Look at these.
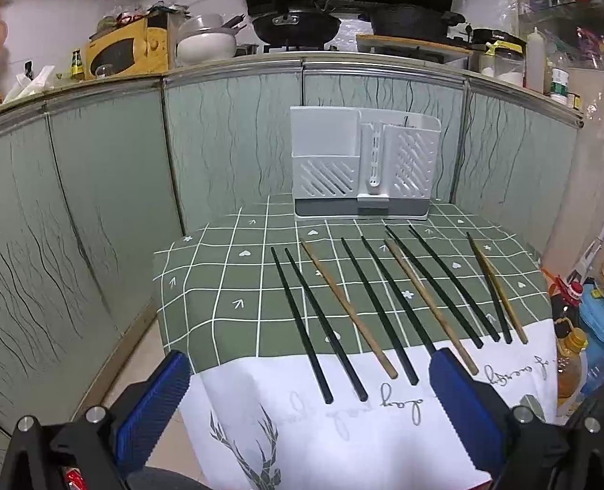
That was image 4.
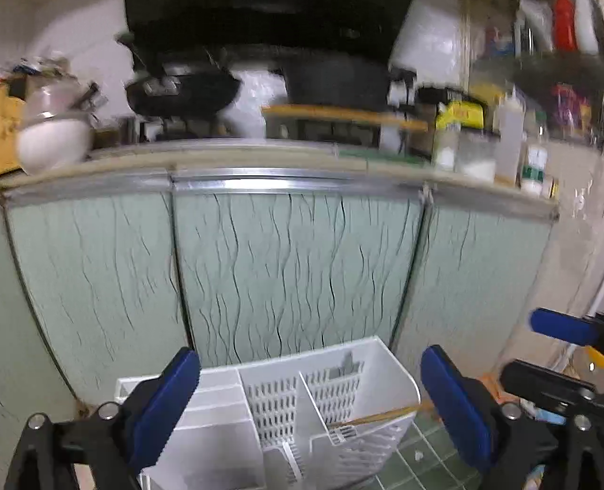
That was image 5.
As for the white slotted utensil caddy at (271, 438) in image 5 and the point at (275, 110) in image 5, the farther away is the point at (275, 110) in image 5.
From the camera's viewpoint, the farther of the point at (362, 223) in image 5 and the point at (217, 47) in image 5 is the point at (217, 47) in image 5.
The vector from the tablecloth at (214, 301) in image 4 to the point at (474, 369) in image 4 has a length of 28.2 centimeters.
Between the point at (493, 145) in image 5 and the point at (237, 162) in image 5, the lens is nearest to the point at (237, 162) in image 5.
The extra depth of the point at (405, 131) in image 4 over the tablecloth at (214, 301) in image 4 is 10.0 centimeters.
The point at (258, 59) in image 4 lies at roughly 69.6 centimeters from the camera.
